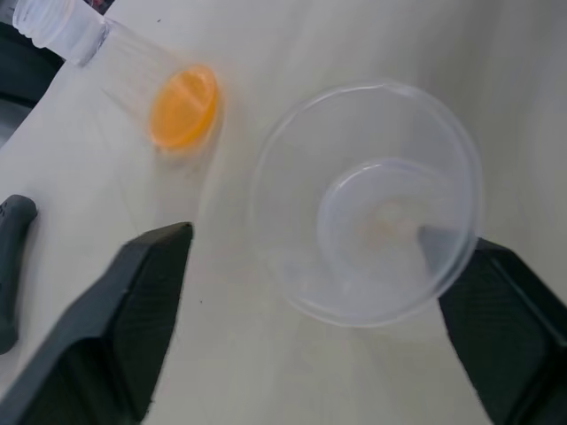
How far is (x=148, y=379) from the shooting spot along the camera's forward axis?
7.2 centimetres

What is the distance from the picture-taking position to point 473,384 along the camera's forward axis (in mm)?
80

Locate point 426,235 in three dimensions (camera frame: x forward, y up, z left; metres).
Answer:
(0.093, -0.006, -0.038)

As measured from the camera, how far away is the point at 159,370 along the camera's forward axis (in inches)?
3.06

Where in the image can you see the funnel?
(367,202)

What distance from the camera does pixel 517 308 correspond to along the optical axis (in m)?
0.064

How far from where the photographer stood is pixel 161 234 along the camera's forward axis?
3.29 inches

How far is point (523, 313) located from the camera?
2.47 inches

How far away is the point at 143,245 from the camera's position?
0.238 ft

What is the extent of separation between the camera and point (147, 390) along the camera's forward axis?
0.072 metres

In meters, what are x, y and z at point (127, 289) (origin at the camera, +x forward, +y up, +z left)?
(0.061, -0.013, 0.027)
